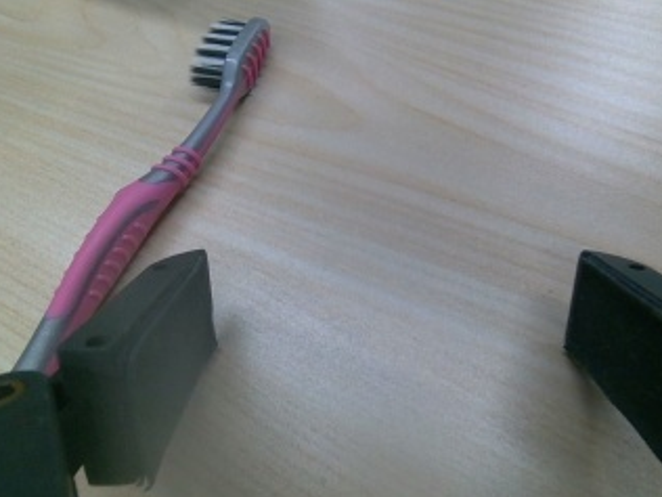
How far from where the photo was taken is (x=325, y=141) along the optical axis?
0.132 meters

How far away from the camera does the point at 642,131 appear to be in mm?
130

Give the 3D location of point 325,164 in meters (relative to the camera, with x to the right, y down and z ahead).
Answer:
(-0.001, -0.024, 0.128)

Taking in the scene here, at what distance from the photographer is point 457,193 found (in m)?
0.122

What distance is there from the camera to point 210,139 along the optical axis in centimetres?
12.9

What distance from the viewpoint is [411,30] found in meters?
0.155

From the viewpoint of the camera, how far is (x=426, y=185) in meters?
0.123

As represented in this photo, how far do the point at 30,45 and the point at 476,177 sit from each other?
0.154 m

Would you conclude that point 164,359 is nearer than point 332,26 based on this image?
Yes

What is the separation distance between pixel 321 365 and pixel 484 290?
0.043m

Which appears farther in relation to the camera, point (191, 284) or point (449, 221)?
point (449, 221)

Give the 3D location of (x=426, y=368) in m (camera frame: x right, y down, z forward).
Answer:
(0.021, 0.027, 0.100)

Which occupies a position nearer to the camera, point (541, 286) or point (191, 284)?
point (191, 284)

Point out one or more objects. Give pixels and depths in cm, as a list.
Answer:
- toothbrush (151, 198): 11.7 cm

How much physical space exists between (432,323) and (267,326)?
38 millimetres

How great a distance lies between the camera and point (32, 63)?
153 millimetres

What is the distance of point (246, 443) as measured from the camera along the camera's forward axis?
95mm
